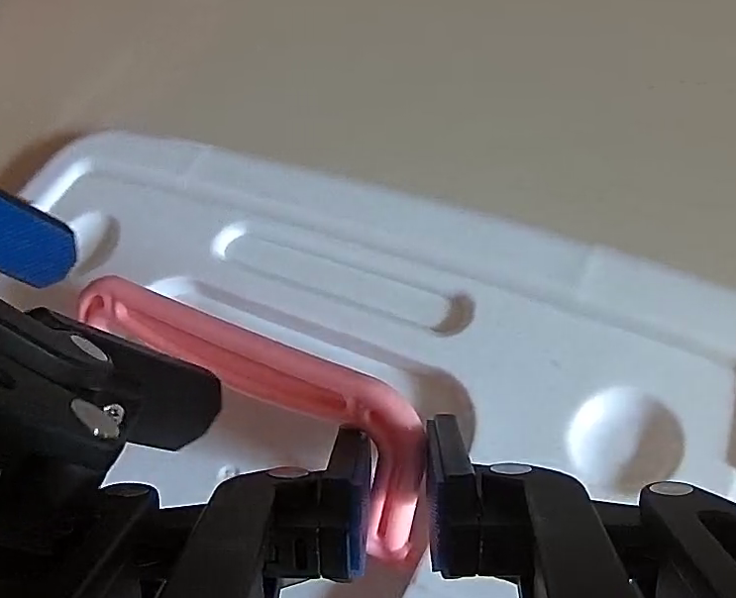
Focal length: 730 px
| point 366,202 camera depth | 0.205 meters |
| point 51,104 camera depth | 0.325 meters |
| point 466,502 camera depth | 0.099 meters |
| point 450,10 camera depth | 0.310 meters |
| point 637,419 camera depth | 0.154 meters |
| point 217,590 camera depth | 0.069 meters |
